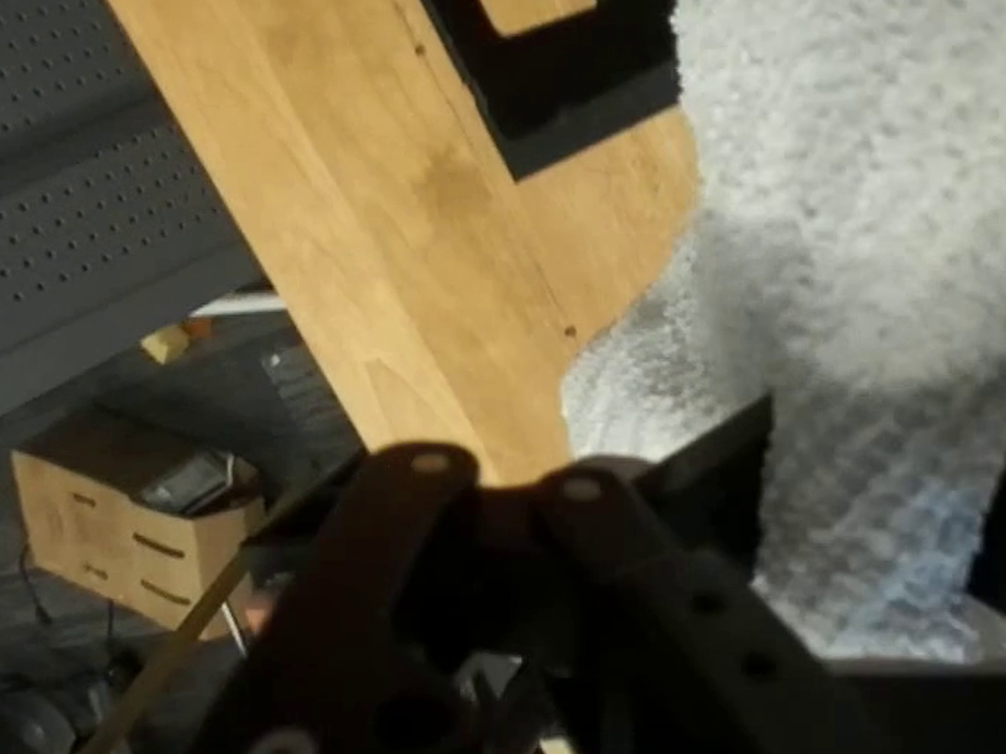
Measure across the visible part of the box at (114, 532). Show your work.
Physical size ≈ 32.7 cm
Endpoints: (88, 588), (162, 432)
Apparent size = √((162 - 88)² + (588 - 432)²) = 173 px
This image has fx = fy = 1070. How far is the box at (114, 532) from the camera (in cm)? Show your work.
Distance from the camera = focal length · physical size / apparent size = 1070 · 32.7 / 173 = 202.2 cm
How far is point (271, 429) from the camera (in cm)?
195.1
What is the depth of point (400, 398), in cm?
52.9
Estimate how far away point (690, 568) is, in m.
0.10
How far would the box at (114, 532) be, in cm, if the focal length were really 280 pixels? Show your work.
Distance from the camera = focal length · physical size / apparent size = 280 · 32.7 / 173 = 52.9 cm
